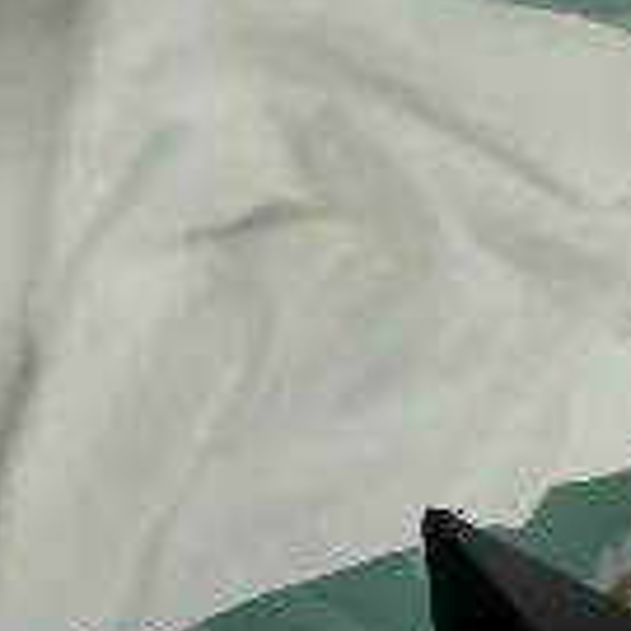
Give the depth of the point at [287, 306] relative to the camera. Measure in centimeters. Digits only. 29.5
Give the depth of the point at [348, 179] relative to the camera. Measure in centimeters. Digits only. 28.8
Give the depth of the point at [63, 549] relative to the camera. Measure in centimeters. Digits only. 28.2
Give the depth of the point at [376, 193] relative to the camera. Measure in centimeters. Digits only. 29.8
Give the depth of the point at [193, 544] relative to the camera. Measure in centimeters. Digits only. 32.2
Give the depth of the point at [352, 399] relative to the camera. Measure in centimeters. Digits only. 34.0
